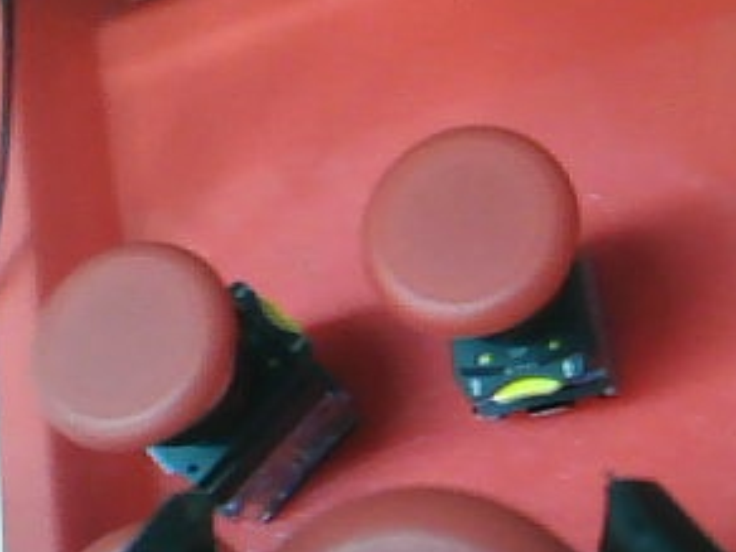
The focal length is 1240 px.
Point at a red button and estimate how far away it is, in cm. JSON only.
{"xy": [137, 349], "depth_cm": 21.9}
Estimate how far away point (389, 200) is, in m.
0.219
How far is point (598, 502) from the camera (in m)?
0.263
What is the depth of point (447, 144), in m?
0.220
